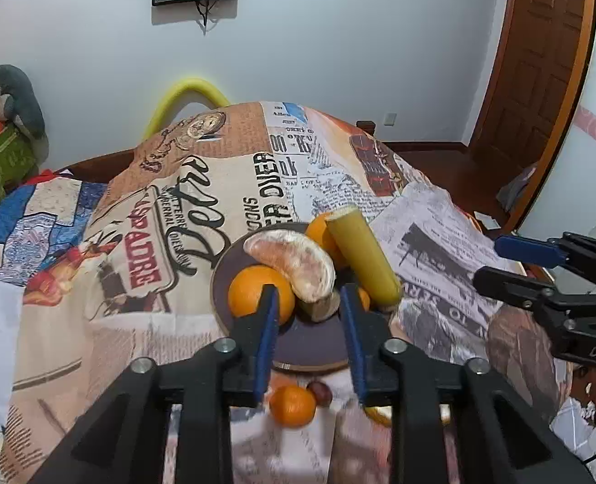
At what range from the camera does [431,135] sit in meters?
1.93

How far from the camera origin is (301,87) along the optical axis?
138.1cm

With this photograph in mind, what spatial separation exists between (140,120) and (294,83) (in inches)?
33.84

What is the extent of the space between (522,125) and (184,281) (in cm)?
222.1

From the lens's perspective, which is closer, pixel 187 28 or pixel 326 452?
pixel 326 452

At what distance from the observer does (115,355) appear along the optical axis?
0.21 meters

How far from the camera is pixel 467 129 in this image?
193.9 cm

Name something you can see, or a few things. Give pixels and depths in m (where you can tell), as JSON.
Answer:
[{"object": "wooden door", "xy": [535, 46]}, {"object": "dark red fruit", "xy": [321, 393], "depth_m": 0.212}, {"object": "newspaper-print cloth", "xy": [202, 201], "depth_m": 0.429}, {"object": "dark round plate", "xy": [307, 345], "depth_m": 0.258}, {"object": "tangerine", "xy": [292, 404], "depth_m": 0.192}, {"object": "peeled pomelo segment", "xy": [298, 260], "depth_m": 0.268}]

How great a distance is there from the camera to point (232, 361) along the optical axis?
7.7 centimetres

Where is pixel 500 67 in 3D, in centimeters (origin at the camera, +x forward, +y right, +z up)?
(138.1, 151.8, 129.2)

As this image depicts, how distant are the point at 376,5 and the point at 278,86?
2.477 ft

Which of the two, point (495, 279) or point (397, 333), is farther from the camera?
point (397, 333)

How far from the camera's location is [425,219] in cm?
42.0

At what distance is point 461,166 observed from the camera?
189.4cm

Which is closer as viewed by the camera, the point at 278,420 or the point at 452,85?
the point at 278,420

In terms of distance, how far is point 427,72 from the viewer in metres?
1.50

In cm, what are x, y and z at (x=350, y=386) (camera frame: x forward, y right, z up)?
(22.8, 4.6, -13.2)

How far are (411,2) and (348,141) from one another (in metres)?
1.38
